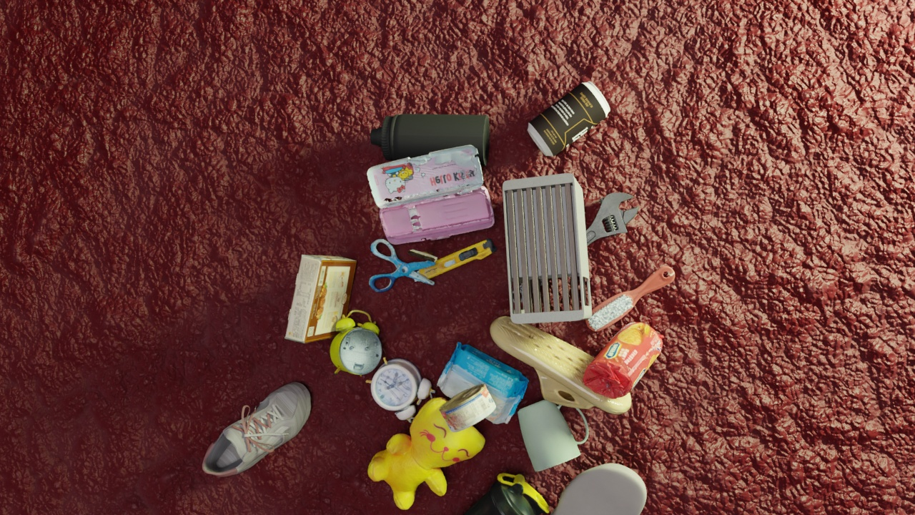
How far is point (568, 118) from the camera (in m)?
1.073
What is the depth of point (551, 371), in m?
1.063
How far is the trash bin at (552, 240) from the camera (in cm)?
107.7
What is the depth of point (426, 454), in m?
1.095
